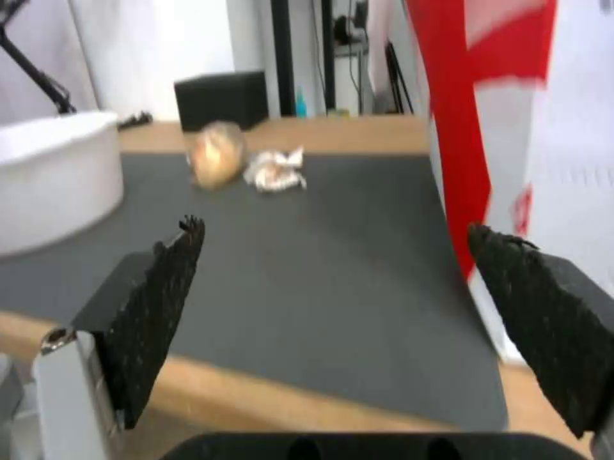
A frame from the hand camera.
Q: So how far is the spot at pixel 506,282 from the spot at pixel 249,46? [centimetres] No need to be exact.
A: Close to 98 cm.
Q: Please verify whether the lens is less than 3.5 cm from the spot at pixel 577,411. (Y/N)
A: N
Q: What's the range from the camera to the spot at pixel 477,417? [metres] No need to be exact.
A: 0.18 m from the camera.
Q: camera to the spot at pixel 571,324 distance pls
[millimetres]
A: The camera is 77 mm from the spot at pixel 571,324.
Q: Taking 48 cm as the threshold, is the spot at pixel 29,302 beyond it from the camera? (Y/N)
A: N
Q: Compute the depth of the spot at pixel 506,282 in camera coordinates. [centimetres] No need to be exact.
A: 10 cm, roughly.
